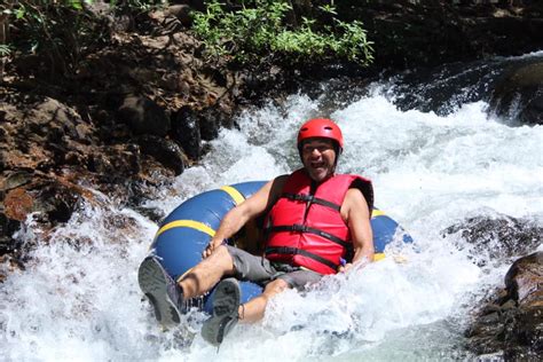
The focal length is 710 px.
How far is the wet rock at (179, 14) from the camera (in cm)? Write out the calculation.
Edges: (168, 15), (191, 15)
Actual size ≈ 29.5 cm
Size in pixels = 191 − 168 = 23 px
Depth = focal length × actual size / size in pixels = 710 × 29.5 / 23 = 910.7 cm
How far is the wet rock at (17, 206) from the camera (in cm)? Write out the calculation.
Edges: (20, 187), (20, 221)
Actual size ≈ 24.7 cm
Size in pixels = 221 − 187 = 34 px
Depth = focal length × actual size / size in pixels = 710 × 24.7 / 34 = 515.8 cm
